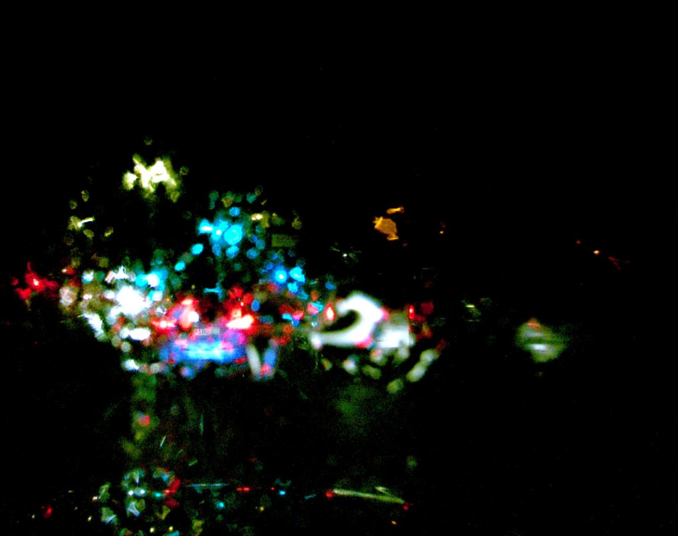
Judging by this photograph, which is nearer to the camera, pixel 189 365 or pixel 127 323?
pixel 189 365

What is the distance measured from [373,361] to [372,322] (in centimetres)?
67

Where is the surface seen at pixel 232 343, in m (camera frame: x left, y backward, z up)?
(1.66, -7.86, -1.18)

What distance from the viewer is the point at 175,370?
299 inches

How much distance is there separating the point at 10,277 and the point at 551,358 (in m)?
8.47

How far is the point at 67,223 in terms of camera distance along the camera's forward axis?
19.7ft

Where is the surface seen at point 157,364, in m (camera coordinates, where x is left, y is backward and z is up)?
(2.82, -7.54, -1.50)

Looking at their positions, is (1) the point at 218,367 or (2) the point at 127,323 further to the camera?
(2) the point at 127,323

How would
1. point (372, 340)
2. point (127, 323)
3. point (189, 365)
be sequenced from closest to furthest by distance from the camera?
point (189, 365)
point (372, 340)
point (127, 323)

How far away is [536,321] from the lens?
9.27 metres

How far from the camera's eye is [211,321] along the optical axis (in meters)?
7.81

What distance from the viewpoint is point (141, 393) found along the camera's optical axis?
7011 mm

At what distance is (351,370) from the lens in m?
9.14

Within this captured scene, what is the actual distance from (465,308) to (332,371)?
255 cm

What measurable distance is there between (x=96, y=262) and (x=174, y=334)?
1864mm

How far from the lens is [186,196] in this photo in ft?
236

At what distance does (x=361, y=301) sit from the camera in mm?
9332

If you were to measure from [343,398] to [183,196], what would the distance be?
223 ft

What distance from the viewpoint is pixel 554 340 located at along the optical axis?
9.32 metres

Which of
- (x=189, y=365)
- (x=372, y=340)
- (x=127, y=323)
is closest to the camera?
(x=189, y=365)

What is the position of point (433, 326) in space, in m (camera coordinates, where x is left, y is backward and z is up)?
(-1.63, -9.54, -1.04)

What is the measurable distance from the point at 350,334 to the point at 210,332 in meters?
2.64
